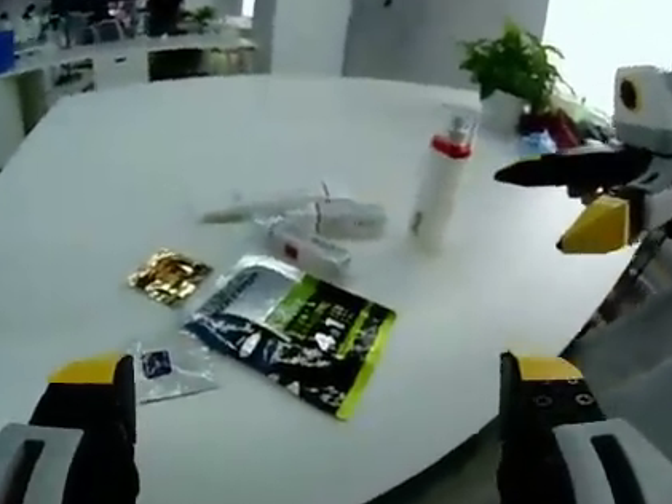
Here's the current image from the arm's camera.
1. At what distance from the camera does the spot at (426,26) appear, in millimeters? Digits only.
2444
2. Which one is deeper in the image, the spot at (436,404) or the spot at (130,166)?
spot at (130,166)
3. Estimate depth: the spot at (305,248). Measure in millimeters. Digits only.
325
4. When you look at this photo, can you tell me which of the two, the spot at (201,335) or the spot at (481,34), is positioned farther away from the camera that took it?
spot at (481,34)
5. how far away is the spot at (426,26) from the spot at (436,404)
Measure in millimeters. Digits only.
3135
